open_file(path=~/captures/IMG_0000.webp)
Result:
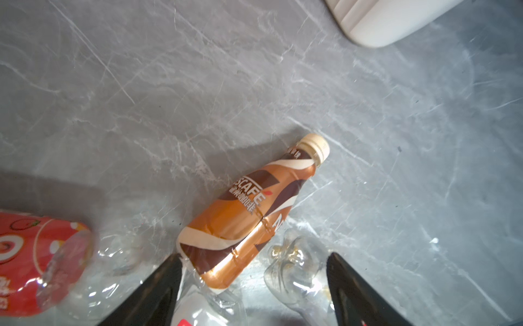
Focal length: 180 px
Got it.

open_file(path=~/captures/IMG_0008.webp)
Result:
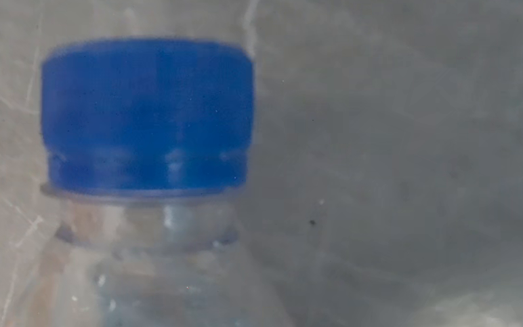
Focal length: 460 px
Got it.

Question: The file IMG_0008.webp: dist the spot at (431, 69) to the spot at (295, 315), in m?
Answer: 0.053 m

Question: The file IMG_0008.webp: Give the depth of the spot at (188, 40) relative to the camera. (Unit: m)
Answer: 0.105 m

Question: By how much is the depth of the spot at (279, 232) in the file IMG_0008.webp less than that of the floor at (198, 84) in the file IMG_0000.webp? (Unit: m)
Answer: 0.095 m

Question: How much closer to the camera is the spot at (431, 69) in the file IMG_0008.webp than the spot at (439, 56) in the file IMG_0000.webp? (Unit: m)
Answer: 0.162 m

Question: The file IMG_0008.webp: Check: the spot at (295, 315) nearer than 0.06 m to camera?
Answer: Nope

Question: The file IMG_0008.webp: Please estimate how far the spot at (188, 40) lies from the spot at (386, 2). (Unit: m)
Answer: 0.039 m

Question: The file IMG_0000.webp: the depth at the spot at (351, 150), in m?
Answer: 0.230 m

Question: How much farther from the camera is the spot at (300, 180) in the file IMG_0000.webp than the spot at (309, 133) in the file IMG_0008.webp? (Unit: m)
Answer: 0.071 m

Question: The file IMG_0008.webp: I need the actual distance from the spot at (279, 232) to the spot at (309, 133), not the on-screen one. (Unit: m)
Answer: 0.021 m

